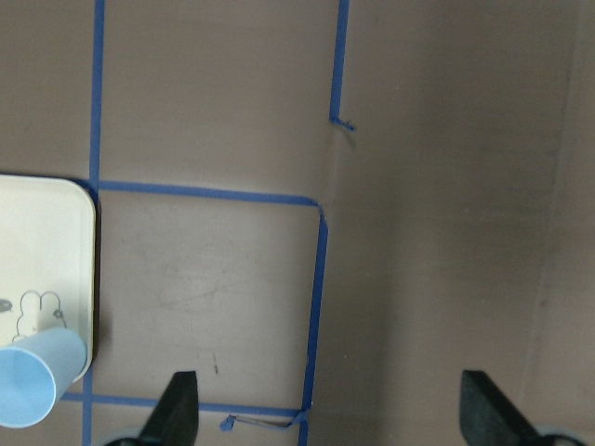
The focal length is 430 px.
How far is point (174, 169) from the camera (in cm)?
44.5
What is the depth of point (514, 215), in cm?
45.5
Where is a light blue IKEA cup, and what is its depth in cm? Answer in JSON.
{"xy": [40, 364], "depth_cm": 43.3}
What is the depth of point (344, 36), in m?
0.427
